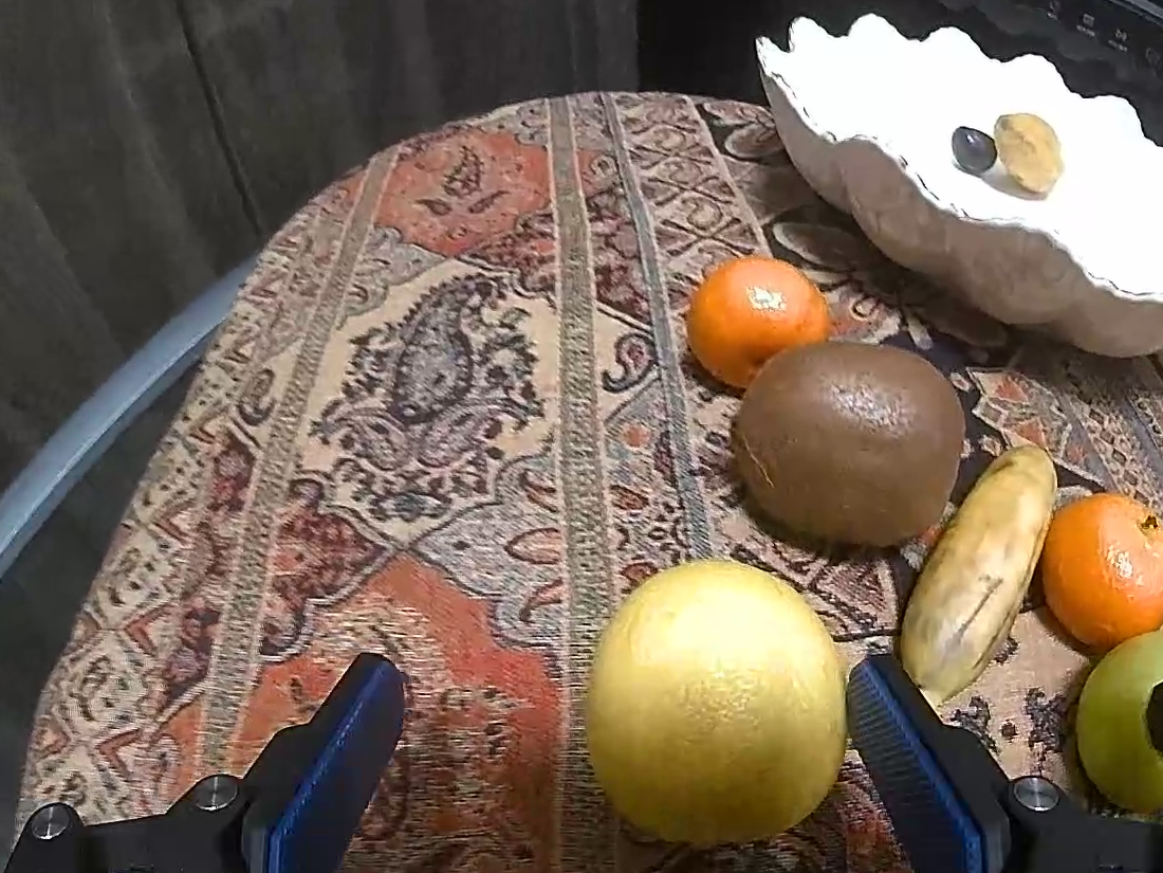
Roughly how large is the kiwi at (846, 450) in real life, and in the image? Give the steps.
Physical size ≈ 5.2 cm
Endpoints: (836, 541), (858, 343)
Apparent size = √((858 - 836)² + (541 - 343)²) = 199 px
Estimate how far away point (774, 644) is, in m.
0.115
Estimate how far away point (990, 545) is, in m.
0.153
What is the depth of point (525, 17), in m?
0.449
